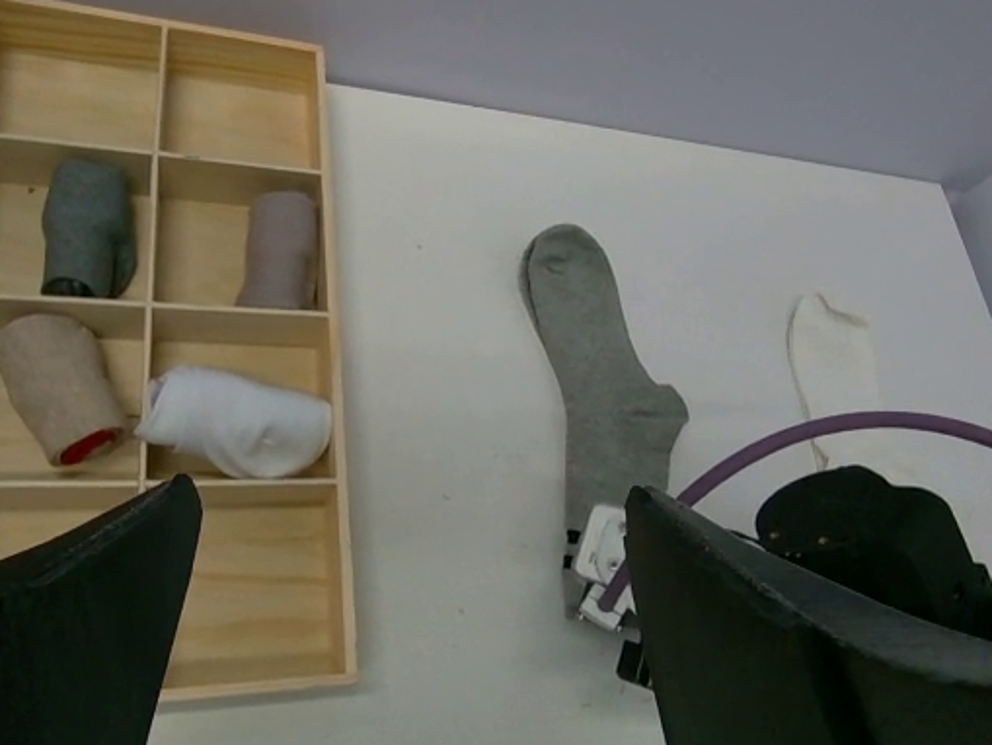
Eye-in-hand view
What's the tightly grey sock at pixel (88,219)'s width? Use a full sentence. The width across the tightly grey sock at pixel (88,219) works out to 5.2 cm.
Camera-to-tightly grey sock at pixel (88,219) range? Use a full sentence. The tightly grey sock at pixel (88,219) sits 45.5 cm from the camera.
